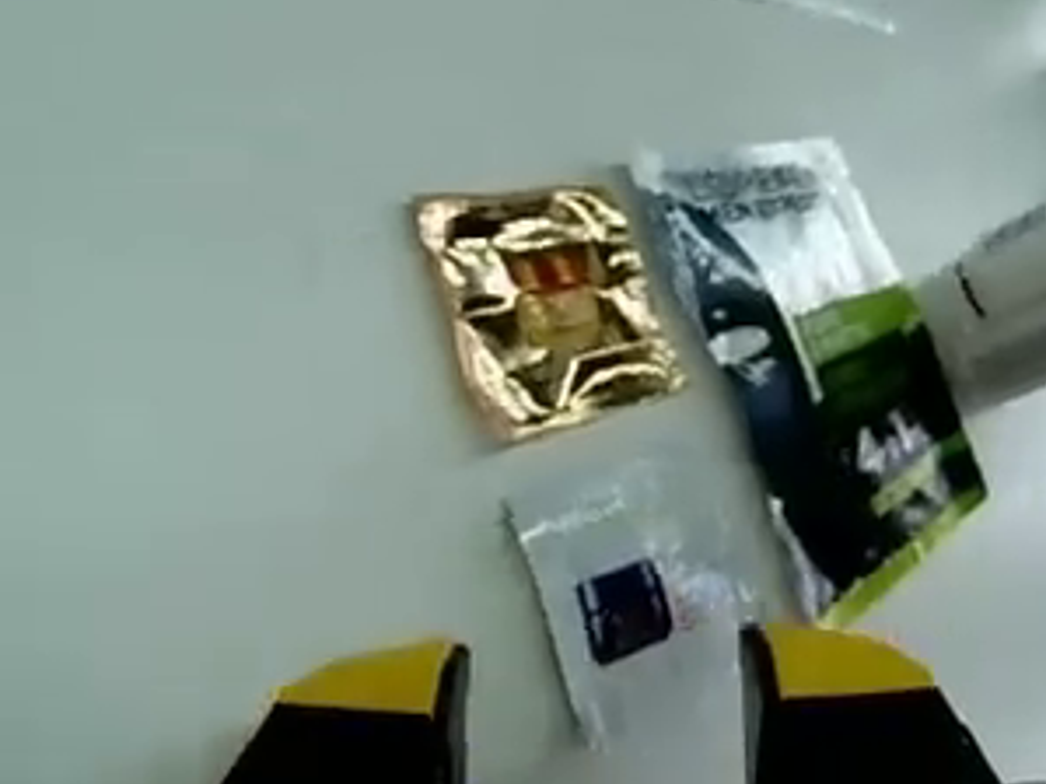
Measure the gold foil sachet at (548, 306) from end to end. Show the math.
Real size ~ 6.1 cm
Opposite edges: (511, 195), (587, 421)
Apparent size = sqrt((587 - 511)**2 + (421 - 195)**2) = 238 px
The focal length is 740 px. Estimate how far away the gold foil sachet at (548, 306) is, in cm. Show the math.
Depth = focal length * real size / apparent size = 740 * 6.1 / 238 = 19.0 cm
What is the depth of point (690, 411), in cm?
19.9
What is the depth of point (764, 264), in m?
0.232
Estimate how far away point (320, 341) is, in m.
0.151
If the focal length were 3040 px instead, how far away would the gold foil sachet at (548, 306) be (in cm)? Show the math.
Depth = focal length * real size / apparent size = 3040 * 6.1 / 238 = 77.9 cm
